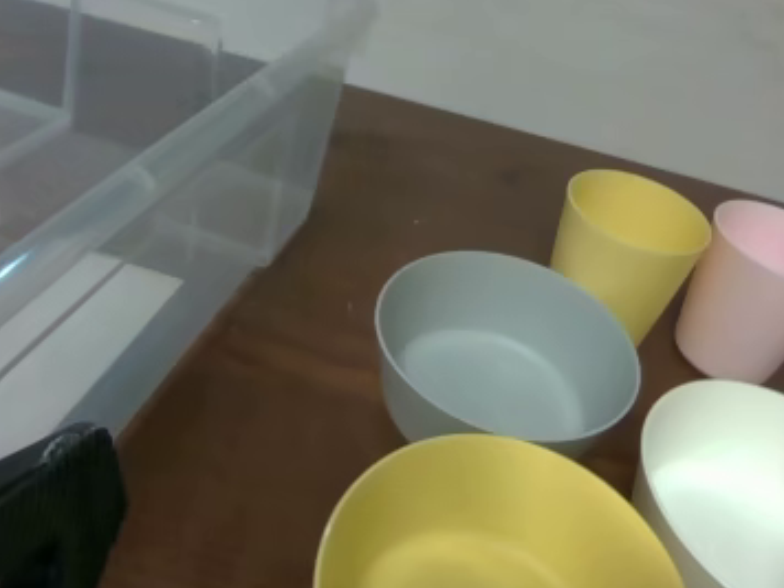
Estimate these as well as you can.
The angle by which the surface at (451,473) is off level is 75°.
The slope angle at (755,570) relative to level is 1°.
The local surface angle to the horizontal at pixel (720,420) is 76°.
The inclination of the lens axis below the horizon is 38°.
